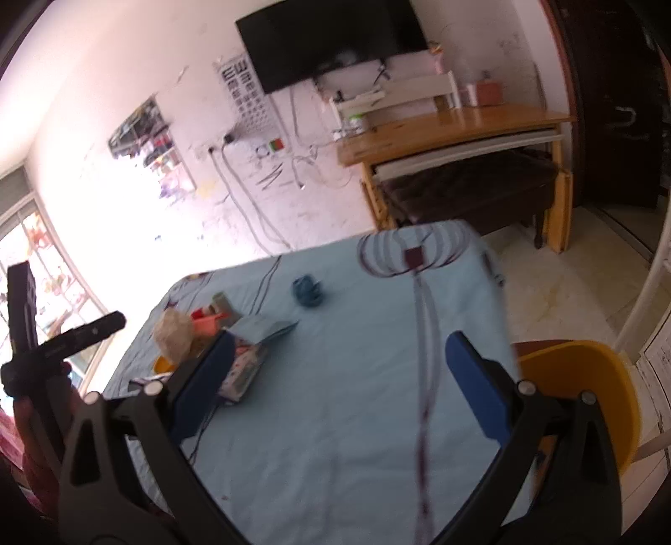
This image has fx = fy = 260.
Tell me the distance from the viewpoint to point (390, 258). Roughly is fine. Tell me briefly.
It's roughly 31 cm from the lens.
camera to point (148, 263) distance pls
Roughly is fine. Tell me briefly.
It's about 183 cm away.
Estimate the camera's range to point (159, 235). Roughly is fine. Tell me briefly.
That's 170 cm.
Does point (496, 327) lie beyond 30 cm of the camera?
No
